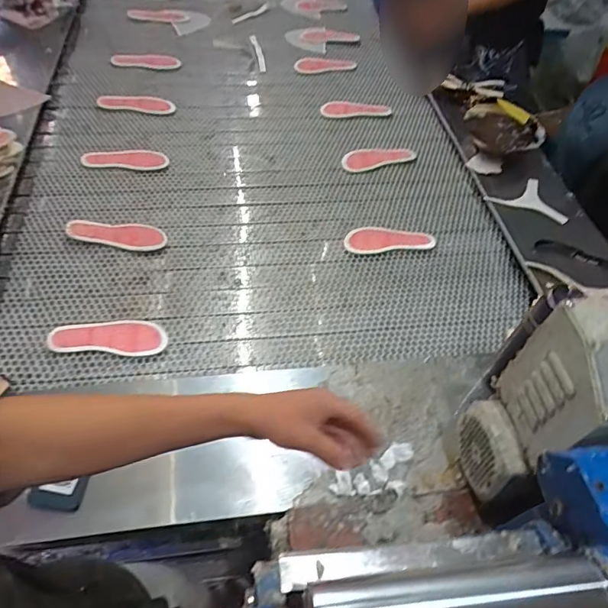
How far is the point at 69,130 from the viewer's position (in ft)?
4.218

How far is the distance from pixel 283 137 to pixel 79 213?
57.7 cm

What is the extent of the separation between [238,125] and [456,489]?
1088 millimetres

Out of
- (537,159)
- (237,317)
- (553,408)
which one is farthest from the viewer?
(537,159)

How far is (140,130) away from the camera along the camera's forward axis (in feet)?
4.378

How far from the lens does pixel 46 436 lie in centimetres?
41.2

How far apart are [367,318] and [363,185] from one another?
40.8 cm

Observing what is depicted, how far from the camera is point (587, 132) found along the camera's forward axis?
4.646 feet

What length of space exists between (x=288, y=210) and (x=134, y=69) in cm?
58.0

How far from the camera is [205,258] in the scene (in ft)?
3.580

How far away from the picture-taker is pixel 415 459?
2.641ft

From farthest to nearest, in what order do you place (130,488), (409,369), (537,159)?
1. (537,159)
2. (409,369)
3. (130,488)

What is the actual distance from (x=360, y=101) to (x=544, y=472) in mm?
1226

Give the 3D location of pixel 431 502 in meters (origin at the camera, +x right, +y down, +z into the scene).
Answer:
(0.201, 0.315, 0.754)

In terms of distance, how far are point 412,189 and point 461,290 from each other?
0.318m

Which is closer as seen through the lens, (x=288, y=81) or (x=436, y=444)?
(x=436, y=444)

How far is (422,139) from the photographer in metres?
1.359

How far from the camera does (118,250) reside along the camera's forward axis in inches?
41.95

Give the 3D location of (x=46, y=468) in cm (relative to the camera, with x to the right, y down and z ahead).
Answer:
(-22.6, 14.5, 41.8)

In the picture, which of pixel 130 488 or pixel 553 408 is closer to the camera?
pixel 553 408

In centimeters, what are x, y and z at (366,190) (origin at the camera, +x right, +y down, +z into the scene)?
(16.2, -29.5, 123.8)

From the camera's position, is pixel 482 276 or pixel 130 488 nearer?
pixel 130 488

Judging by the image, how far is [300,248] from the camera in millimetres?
1117
